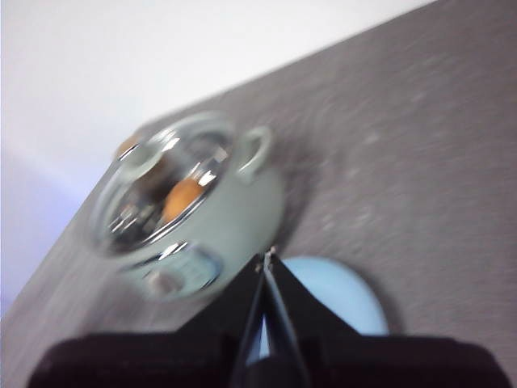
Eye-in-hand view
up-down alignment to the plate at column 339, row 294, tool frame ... Down 16 centimetres
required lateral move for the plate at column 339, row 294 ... Right
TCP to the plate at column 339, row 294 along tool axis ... 19 centimetres
